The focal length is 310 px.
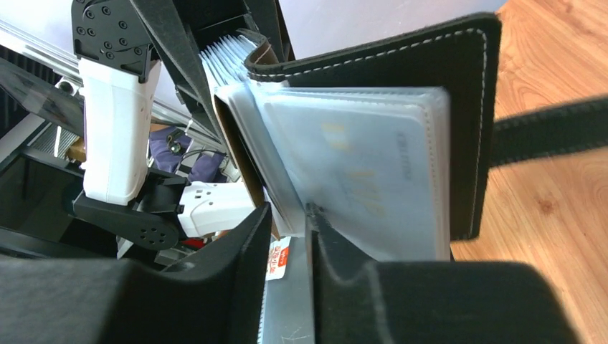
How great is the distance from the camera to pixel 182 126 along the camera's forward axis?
709 mm

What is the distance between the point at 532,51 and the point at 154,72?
47.2 cm

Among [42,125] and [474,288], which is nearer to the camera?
[474,288]

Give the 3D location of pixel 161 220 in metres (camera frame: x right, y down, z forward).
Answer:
(-0.174, 0.063, 0.384)

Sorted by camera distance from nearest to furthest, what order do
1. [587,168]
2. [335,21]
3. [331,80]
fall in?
[331,80], [587,168], [335,21]

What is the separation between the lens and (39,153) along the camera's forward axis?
3735mm

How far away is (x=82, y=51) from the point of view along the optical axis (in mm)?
256

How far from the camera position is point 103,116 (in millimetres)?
302

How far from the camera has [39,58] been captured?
596 mm

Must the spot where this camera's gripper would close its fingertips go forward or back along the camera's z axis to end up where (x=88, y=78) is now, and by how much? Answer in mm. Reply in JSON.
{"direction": "forward", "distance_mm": 124}

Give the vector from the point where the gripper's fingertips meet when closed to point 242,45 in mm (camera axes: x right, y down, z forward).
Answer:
(-25, -85, 13)

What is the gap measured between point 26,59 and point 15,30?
0.170 ft

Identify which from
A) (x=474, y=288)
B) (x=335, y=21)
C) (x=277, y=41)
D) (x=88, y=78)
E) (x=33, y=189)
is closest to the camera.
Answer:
(x=474, y=288)

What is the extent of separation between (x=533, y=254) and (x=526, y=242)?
0.046 ft

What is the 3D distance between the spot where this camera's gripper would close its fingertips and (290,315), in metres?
0.556

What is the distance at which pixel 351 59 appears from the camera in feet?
0.282

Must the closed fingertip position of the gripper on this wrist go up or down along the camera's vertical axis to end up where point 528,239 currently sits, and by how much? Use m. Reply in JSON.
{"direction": "down", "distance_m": 0.053}

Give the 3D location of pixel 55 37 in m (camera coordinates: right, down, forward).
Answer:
(-0.479, -0.258, 0.595)

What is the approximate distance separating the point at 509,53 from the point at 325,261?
50.6cm

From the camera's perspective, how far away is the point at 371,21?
554 mm

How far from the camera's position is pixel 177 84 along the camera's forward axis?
0.191 meters

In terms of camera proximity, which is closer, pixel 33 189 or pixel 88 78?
pixel 88 78

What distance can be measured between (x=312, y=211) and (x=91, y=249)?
474.1 centimetres

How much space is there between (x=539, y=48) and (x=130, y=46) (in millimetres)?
484

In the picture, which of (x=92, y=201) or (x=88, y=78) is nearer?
(x=88, y=78)

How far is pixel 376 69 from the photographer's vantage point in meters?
0.085

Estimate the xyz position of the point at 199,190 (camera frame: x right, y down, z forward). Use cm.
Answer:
(-14.0, 2.8, 42.4)
